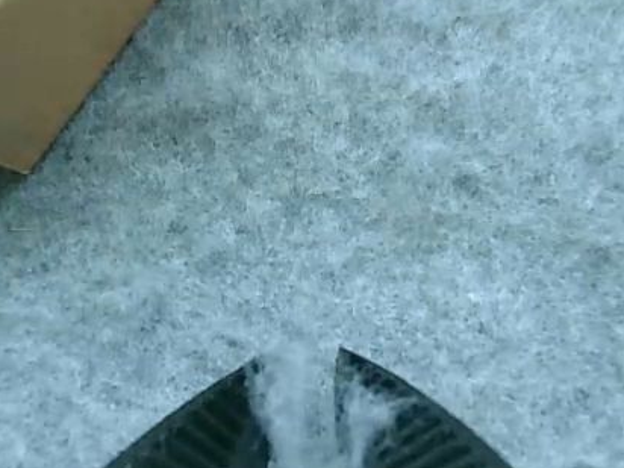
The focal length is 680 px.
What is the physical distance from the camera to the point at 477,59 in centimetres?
13.5

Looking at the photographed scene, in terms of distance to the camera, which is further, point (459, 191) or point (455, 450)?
point (459, 191)

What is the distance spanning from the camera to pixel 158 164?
0.454 feet

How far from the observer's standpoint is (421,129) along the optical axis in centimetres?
13.5

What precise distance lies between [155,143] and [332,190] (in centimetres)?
3.7

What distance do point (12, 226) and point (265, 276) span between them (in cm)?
5.3

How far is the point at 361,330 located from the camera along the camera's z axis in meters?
0.13

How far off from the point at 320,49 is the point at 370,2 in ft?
0.04

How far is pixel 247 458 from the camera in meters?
0.11

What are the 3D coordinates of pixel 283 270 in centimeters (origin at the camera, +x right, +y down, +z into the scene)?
(-0.6, 0.7, 13.4)

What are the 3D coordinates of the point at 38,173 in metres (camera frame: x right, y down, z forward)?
(-0.056, -0.012, 0.140)

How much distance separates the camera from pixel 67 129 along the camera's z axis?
141 mm

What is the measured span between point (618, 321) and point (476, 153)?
0.136 ft

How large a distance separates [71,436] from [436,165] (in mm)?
90

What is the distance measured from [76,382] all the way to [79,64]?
6.2 cm

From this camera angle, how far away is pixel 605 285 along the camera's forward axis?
0.423 feet

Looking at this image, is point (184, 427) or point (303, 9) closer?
point (184, 427)

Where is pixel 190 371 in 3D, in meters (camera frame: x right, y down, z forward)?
(-0.024, 0.027, 0.134)

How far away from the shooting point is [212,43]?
14.0cm

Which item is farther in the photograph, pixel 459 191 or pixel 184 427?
pixel 459 191

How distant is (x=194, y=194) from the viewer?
0.14 metres
